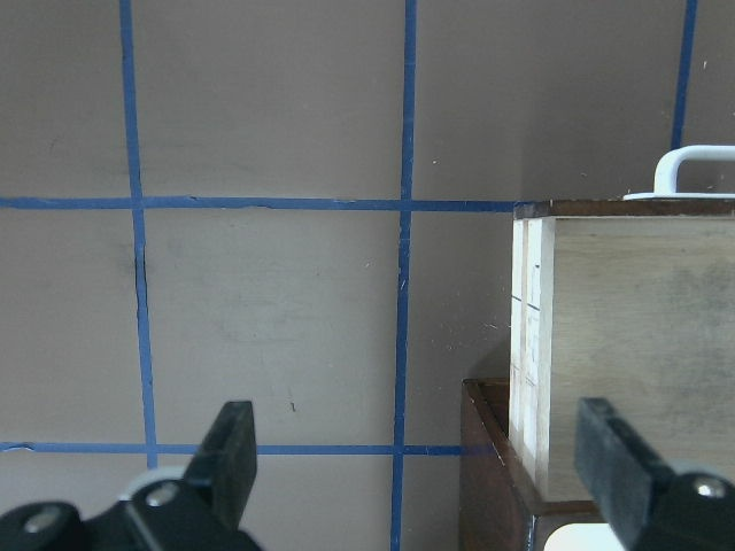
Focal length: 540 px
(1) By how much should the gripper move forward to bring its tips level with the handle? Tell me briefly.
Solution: Still 0.200m.
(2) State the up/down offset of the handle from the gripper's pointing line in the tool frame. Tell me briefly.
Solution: Jog 0.066m up.
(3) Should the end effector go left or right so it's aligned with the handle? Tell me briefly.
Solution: Right!
